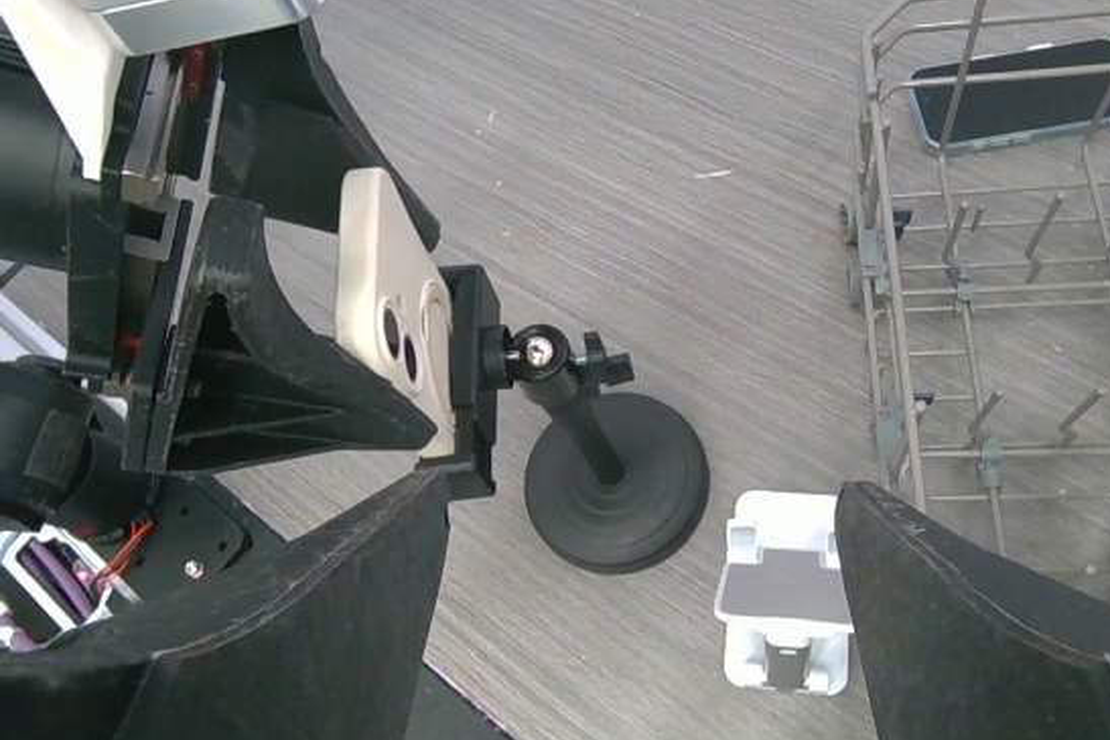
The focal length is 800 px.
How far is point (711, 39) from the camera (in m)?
0.617
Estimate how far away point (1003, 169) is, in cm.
53.5
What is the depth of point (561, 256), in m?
0.558
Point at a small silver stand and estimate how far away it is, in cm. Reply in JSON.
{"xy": [784, 617], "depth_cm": 32.6}
